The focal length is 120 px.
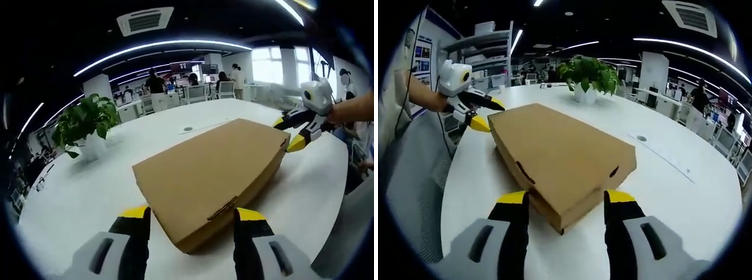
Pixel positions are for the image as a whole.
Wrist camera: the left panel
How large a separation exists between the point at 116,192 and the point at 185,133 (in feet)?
1.15

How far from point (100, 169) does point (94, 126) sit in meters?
0.17

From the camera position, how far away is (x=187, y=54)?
14.444 feet

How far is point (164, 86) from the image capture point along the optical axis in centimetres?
249.2

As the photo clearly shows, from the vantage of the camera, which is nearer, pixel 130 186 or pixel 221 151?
pixel 221 151

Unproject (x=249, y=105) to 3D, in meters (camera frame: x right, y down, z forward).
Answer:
(0.439, -0.367, 0.838)

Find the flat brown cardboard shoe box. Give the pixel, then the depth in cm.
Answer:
[213,172], 14.9 cm

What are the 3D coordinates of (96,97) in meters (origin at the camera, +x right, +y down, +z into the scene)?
(-0.408, -0.233, 0.364)

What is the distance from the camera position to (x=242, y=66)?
13.423 ft

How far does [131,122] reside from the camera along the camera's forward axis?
86.8 cm

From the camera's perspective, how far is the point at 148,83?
2277 mm

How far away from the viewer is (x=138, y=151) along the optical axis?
0.44 metres

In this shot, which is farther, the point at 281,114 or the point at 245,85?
the point at 245,85

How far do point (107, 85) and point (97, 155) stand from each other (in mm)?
5759

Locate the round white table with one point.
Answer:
(76,192)

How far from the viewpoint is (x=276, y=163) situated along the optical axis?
0.19 meters

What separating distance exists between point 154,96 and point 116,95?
3962 millimetres

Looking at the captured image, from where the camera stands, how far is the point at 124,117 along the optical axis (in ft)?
8.71

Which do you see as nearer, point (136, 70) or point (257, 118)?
point (257, 118)
